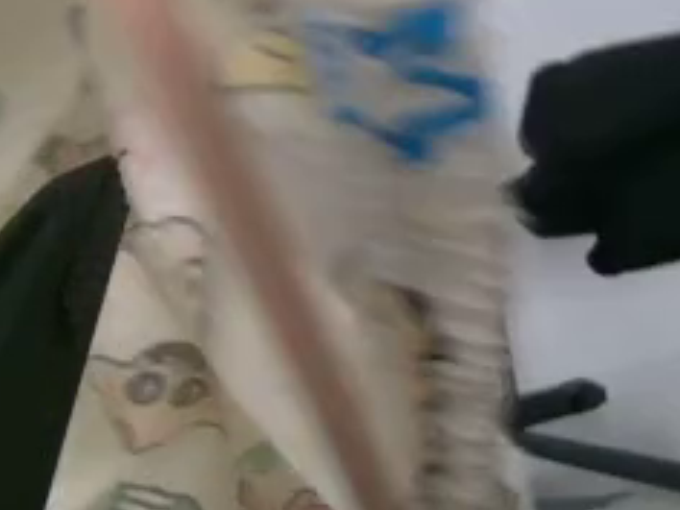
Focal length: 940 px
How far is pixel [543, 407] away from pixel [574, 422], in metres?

0.07

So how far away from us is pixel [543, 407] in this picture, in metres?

1.16

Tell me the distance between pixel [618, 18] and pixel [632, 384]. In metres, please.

0.50

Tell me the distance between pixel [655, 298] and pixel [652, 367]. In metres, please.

0.09

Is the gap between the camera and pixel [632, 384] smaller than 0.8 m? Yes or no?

no

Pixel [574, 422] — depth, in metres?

1.19

